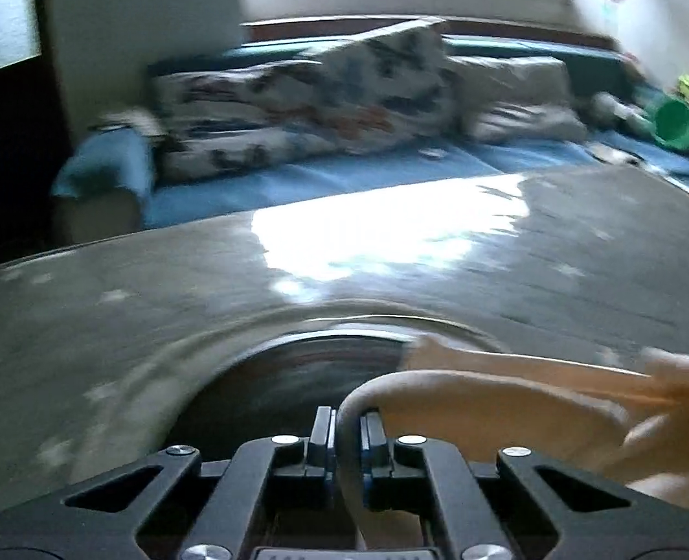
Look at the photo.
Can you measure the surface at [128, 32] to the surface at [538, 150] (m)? ~1.571 metres
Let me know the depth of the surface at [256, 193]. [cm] ~131.1 centimetres
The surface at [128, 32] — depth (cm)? ~150.8 centimetres
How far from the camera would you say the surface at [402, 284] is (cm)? ~37.1 centimetres
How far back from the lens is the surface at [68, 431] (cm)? ~25.2 centimetres
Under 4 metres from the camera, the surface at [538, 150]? Yes
